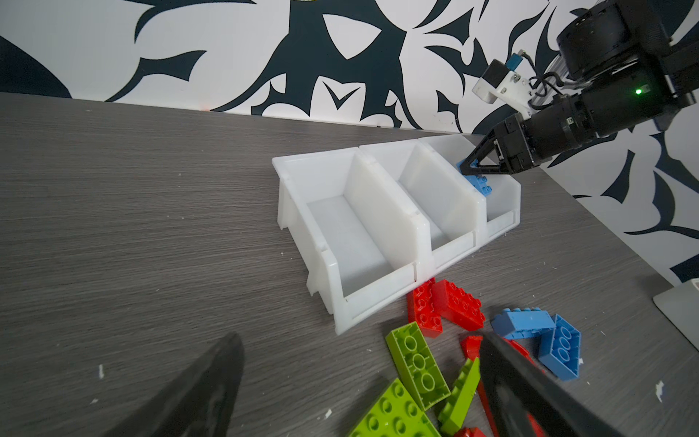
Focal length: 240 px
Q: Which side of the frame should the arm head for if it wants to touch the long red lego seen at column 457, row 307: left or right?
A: right
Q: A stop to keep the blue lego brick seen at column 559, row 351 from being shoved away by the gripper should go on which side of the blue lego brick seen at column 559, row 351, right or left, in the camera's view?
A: right
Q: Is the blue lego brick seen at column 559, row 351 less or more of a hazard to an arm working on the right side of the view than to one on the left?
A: more
